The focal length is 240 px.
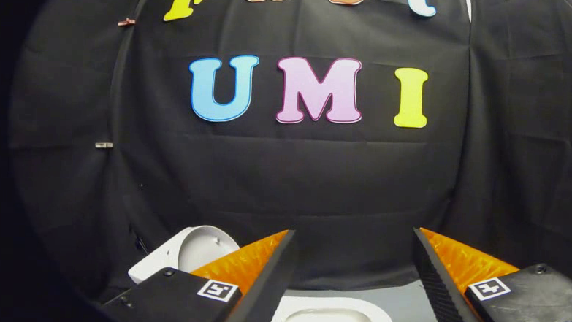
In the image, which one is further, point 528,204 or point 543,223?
point 528,204

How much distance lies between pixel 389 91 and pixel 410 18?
0.48m

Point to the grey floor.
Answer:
(407,315)

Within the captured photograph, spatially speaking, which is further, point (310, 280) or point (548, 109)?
point (310, 280)

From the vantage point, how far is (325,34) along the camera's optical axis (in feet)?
3.05

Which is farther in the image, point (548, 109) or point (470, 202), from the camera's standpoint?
point (470, 202)

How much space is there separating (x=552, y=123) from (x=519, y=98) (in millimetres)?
207

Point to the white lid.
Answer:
[194,247]

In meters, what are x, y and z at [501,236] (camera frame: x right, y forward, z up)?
(0.835, 0.643, -0.408)

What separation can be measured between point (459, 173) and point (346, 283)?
0.88 meters

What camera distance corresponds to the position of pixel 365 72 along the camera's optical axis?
3.041 feet

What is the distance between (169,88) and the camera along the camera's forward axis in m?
1.04

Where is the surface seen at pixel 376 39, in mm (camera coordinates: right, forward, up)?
(381, 900, 640)

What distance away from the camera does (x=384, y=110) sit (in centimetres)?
93.5

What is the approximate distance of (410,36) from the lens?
87.0 cm

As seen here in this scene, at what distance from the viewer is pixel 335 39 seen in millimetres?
926

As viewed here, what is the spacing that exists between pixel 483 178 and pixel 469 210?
7.99 inches

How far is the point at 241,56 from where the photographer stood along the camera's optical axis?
98.3 centimetres

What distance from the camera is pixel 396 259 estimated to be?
1056 mm
